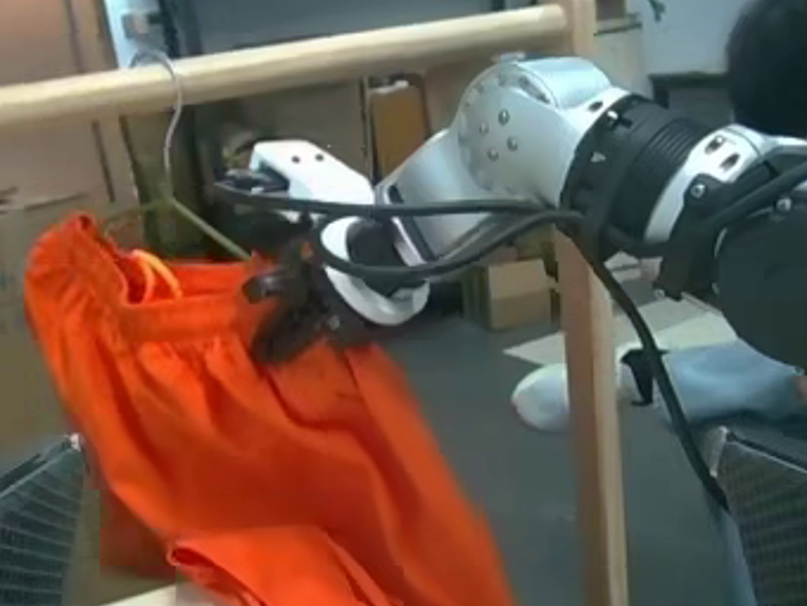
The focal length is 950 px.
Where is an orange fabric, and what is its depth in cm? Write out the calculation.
Location: (293, 483)
Edge pixels: (34, 329), (512, 603)
Apparent size = sqrt((512 - 34)**2 + (603 - 329)**2) = 551 px
Actual size ~ 30.3 cm
Distance from the camera = focal length * actual size / apparent size = 950 * 30.3 / 551 = 52.2 cm
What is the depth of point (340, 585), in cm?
51.6
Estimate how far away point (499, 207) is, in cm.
40.9
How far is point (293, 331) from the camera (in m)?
0.483
